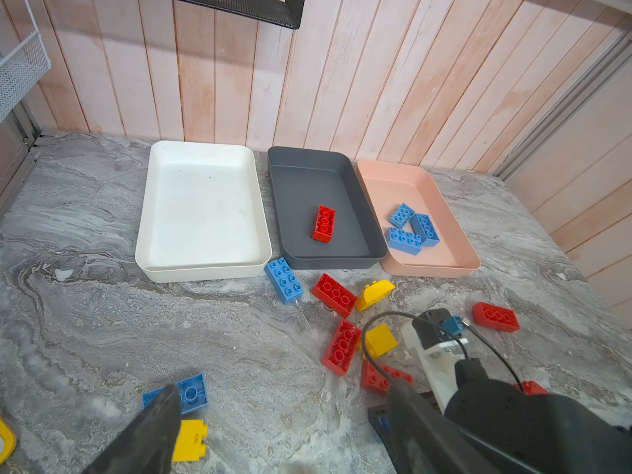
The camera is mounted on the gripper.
If only the right half of the picture were blacked out, would the white tray @ (203,231) be mostly blacked out too?
Answer: no
For the shortest reach from an image edge to the white tray @ (203,231), should the arm enter from the right or left edge?
Answer: left
